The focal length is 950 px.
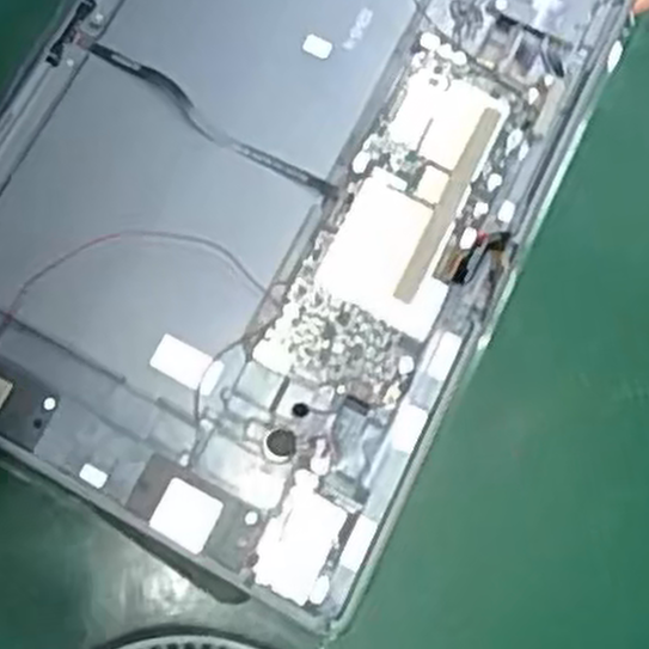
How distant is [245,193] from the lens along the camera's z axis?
307 mm

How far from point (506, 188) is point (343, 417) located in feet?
0.303

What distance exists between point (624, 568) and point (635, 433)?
0.139 feet

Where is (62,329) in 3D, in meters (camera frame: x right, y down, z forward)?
(-0.081, 0.002, 0.290)

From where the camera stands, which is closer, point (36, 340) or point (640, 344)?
point (36, 340)

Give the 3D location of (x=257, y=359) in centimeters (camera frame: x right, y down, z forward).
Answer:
(-2.1, 1.0, 29.7)

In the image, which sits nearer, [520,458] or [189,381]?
[189,381]

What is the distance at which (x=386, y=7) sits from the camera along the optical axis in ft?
1.068

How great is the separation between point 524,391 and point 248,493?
0.102m

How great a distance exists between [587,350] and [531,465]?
44 millimetres

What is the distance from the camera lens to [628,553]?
33.1 centimetres

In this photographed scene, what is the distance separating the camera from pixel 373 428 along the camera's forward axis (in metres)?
0.298

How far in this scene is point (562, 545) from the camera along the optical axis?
32.9cm

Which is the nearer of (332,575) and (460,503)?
(332,575)

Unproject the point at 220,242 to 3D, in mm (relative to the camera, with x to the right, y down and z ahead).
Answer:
(-33, -26, 303)

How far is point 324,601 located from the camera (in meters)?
0.287

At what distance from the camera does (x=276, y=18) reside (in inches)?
12.69

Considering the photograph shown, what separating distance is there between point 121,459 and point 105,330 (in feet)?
0.128

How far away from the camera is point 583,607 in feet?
1.075

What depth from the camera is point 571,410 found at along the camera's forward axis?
33.5cm

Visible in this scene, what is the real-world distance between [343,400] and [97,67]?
13.5cm
